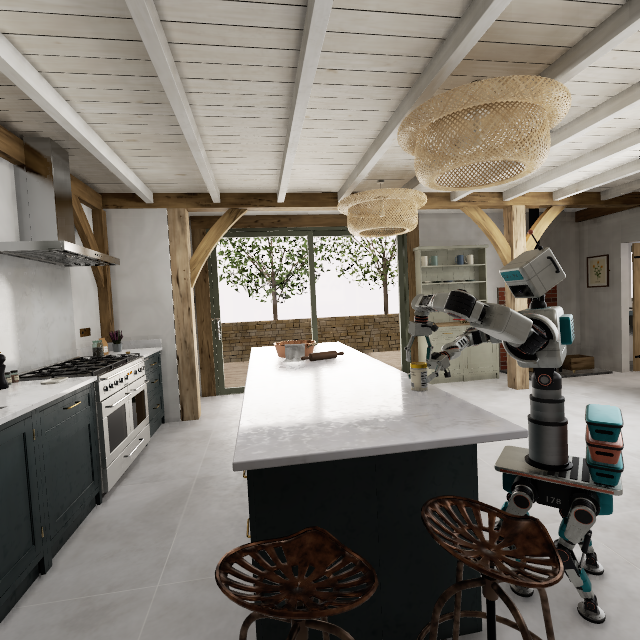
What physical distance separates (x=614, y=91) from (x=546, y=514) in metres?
2.895

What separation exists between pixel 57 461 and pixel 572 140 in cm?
476.2

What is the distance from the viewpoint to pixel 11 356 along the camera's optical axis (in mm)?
2734

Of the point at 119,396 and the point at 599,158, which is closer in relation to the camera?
the point at 119,396

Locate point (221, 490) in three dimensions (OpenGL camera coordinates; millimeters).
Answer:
(-735, -1272, -2838)

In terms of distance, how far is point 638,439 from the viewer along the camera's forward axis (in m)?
3.408

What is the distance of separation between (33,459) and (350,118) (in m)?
2.966

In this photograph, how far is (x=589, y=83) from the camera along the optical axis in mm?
2548

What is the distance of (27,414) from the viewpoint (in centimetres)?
193.7

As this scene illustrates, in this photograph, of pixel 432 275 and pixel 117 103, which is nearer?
pixel 117 103

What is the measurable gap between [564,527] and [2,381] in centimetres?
314.1

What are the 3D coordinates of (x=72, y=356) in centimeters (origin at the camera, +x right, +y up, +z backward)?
(-235.3, -34.7, -361.7)

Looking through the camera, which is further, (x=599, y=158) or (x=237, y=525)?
(x=599, y=158)

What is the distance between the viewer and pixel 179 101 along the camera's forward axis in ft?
7.545

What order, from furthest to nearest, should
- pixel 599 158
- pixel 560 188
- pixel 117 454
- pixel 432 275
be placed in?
pixel 432 275
pixel 560 188
pixel 599 158
pixel 117 454

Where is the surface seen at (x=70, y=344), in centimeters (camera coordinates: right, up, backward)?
(-235.5, -23.1, -359.2)

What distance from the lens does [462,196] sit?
484.5 centimetres

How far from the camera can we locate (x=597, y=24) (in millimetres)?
1982

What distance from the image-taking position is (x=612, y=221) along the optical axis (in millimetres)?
6110

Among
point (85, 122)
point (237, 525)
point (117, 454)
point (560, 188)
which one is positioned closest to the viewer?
point (237, 525)

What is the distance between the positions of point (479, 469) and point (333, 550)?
230.4cm

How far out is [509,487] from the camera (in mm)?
1846

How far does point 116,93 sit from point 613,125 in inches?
152.30
